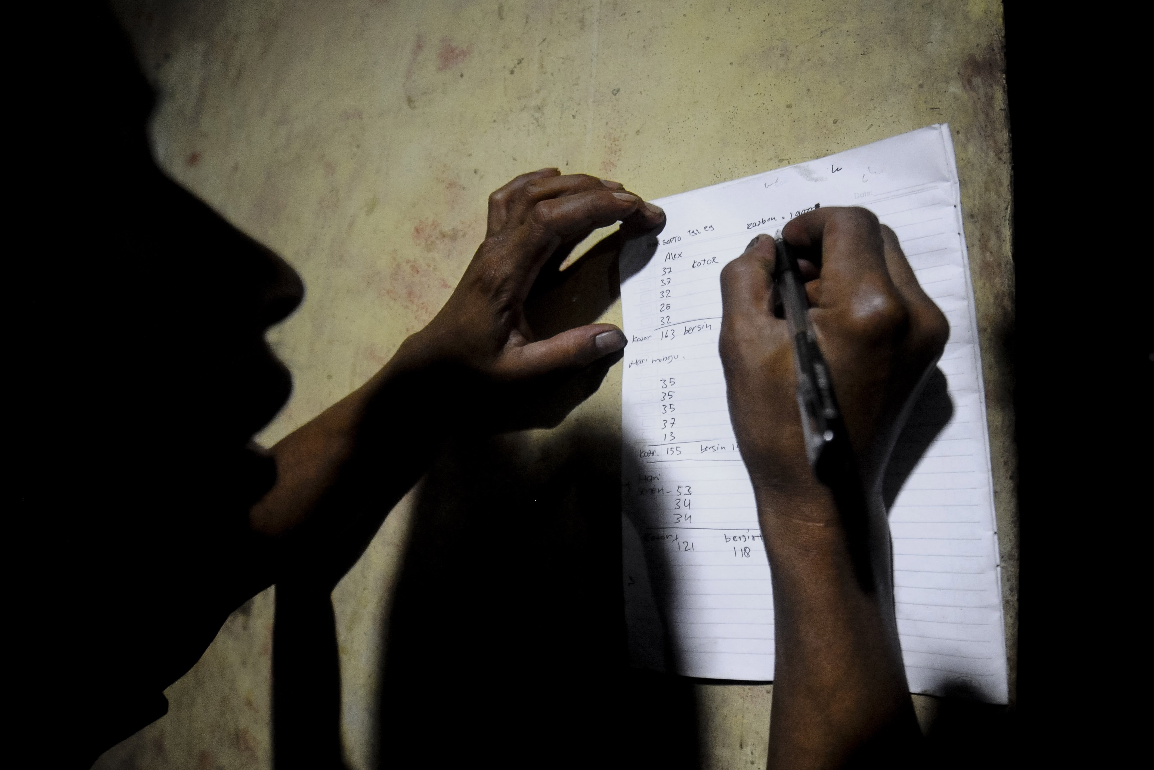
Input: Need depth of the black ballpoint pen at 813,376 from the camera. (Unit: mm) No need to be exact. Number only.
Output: 225
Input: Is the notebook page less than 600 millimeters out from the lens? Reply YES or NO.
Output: YES
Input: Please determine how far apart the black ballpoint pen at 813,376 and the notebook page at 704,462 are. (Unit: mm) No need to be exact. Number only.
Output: 93
